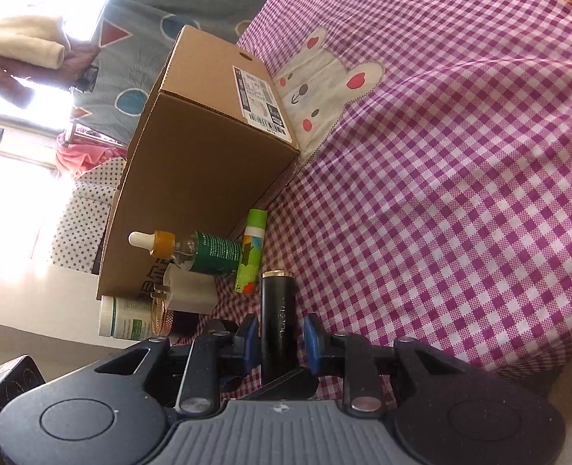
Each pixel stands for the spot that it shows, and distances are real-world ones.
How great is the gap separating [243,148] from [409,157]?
111mm

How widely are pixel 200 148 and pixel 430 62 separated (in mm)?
156

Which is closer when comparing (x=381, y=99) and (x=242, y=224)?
(x=381, y=99)

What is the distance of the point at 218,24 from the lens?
1.170 m

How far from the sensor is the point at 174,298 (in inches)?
9.50

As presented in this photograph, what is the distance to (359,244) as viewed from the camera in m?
0.150

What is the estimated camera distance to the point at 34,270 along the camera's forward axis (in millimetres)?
770

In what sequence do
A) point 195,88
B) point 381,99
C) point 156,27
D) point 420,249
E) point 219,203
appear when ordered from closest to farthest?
1. point 420,249
2. point 381,99
3. point 195,88
4. point 219,203
5. point 156,27

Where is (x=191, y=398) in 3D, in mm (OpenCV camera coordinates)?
(-22, 39, 59)

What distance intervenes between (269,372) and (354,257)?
0.072 m

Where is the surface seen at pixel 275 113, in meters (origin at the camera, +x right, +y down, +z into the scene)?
(-0.008, -0.099, 0.228)

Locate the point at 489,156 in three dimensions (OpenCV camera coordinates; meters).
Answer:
(0.085, -0.033, 0.098)

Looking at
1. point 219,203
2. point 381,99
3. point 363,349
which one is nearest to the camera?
point 363,349

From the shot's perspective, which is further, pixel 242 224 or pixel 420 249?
pixel 242 224

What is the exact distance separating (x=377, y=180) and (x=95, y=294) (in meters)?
1.096

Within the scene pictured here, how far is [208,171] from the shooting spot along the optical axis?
20.4 centimetres

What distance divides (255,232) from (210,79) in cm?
12.4

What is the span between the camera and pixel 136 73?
128.1cm

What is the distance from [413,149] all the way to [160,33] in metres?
1.559

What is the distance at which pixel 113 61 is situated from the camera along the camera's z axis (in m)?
1.177

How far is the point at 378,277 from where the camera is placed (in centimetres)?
13.6

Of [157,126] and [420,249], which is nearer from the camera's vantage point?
[420,249]

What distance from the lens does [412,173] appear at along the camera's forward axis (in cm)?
13.1
